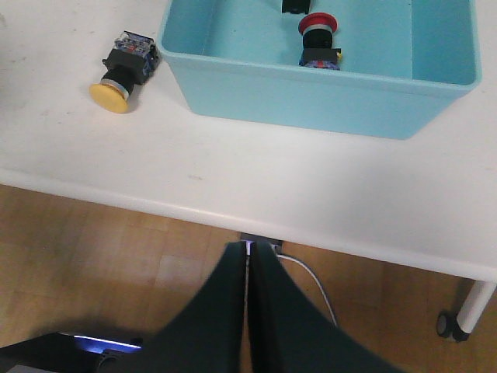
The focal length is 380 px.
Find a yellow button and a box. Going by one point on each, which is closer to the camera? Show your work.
Yellow button: at (104, 95), depth ≈ 36.0 cm
Box: at (231, 52), depth ≈ 40.5 cm
Compare the depths: 36.0 < 40.5
Closer: yellow button
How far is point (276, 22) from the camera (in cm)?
41.7
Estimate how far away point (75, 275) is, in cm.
104.1
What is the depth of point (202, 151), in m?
0.370
